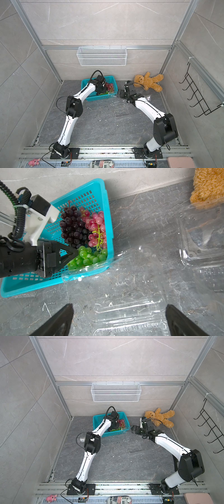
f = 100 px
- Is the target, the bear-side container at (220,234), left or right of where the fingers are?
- The bear-side container at (220,234)? right.
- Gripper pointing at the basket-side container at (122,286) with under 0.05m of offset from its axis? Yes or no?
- no
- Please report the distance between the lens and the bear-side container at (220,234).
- The camera is 0.236m from the bear-side container at (220,234).
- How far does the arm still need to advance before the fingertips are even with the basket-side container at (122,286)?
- 0.142m from the fingertips.
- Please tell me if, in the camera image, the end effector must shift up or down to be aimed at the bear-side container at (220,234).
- Nudge it up.
